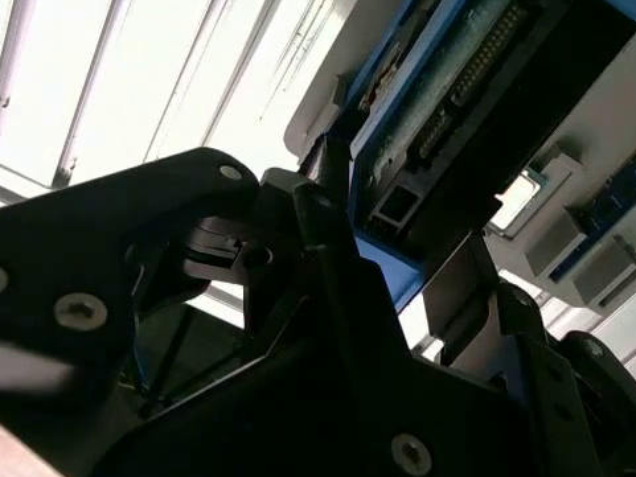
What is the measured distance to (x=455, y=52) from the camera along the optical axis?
4.51 inches

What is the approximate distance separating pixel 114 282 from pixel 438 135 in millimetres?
70

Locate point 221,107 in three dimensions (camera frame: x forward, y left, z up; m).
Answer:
(0.272, 0.049, 0.067)

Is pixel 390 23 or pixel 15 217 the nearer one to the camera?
pixel 15 217

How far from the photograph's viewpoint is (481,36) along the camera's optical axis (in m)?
0.10

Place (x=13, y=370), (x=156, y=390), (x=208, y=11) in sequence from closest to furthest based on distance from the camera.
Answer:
(x=13, y=370)
(x=208, y=11)
(x=156, y=390)

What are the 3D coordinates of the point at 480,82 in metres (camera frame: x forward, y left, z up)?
(0.103, -0.033, 0.031)

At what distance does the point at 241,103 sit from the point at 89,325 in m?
0.22

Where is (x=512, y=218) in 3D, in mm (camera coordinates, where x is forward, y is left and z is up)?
(266, -101, 10)

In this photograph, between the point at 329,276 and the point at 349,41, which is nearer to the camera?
the point at 329,276

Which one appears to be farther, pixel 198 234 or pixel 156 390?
pixel 156 390

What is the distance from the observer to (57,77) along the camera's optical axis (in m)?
0.27

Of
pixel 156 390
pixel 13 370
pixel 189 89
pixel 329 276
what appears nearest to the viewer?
pixel 13 370

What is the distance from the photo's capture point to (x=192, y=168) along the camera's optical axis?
10.2cm

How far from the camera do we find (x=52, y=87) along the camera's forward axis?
276mm

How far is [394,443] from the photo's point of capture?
6.4 centimetres

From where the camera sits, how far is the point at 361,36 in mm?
238

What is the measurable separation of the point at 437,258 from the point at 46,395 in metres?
0.08

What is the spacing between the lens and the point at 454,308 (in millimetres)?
125

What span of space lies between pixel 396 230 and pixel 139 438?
72 millimetres

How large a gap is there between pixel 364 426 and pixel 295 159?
0.23 metres

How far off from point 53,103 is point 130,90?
43 millimetres

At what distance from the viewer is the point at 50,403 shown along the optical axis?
0.212ft
